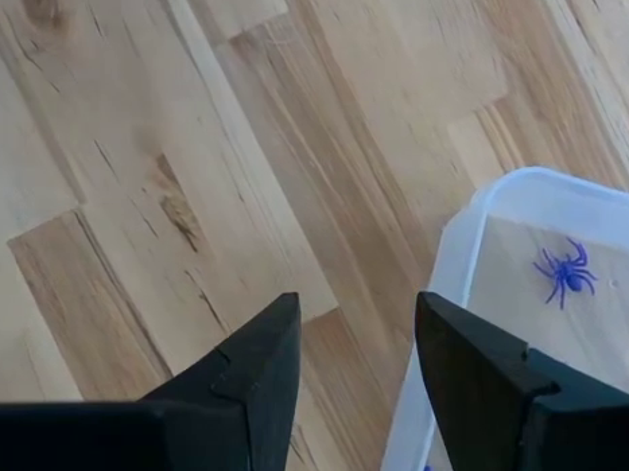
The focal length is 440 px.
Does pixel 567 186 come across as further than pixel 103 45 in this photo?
No

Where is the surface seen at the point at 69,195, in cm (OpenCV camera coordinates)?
(-12.1, -2.0, 21.7)

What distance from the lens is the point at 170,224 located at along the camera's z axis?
0.713 feet

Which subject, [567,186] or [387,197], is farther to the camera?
[387,197]

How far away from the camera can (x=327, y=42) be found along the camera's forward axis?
8.70 inches

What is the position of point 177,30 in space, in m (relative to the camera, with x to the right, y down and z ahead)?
(-0.069, -0.103, 0.220)

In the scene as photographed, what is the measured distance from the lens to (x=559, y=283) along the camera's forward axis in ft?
0.711

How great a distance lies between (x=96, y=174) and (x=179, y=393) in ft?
0.620

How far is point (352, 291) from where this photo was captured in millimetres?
218

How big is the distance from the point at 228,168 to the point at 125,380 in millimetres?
116

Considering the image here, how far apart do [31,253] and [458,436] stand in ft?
0.709

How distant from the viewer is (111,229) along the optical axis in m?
0.217

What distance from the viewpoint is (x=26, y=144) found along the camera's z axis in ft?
0.713

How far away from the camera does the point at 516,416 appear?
6.1 cm

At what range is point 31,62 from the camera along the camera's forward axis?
0.717ft

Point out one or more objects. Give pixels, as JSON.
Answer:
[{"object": "clear plastic tray", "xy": [476, 225]}]

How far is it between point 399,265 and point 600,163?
0.118 m
